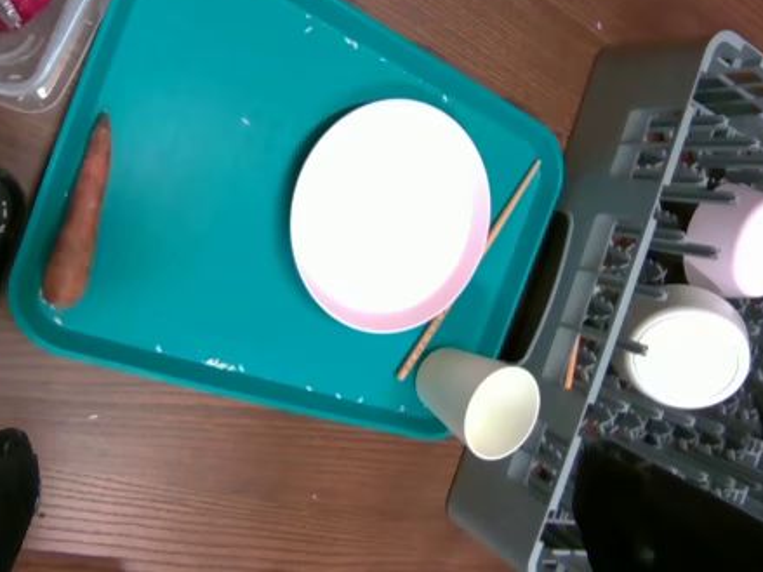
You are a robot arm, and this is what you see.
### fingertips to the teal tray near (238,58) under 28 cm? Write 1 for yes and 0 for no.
0

